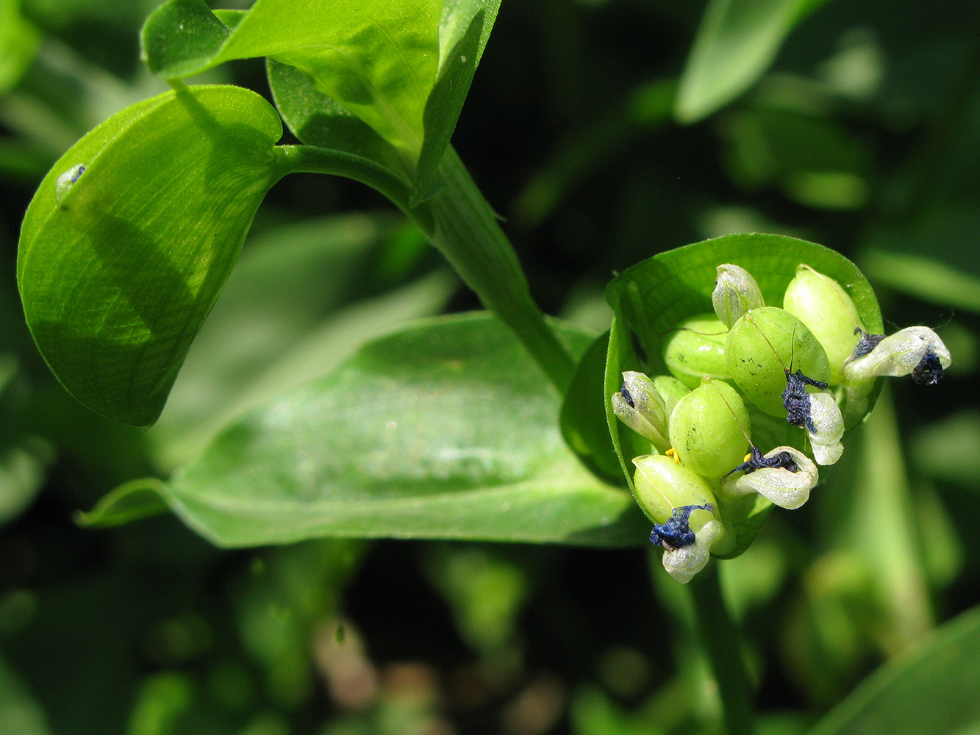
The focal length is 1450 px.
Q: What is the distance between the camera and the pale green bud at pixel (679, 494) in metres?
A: 0.077 m.
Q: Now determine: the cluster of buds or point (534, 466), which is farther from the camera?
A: Point (534, 466).
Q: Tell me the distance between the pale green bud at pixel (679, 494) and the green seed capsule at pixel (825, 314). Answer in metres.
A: 0.014 m.
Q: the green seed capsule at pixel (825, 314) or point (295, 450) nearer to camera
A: The green seed capsule at pixel (825, 314).
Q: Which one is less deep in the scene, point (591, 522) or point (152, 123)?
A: Point (152, 123).
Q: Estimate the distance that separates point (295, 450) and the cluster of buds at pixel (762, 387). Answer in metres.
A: 0.041 m.
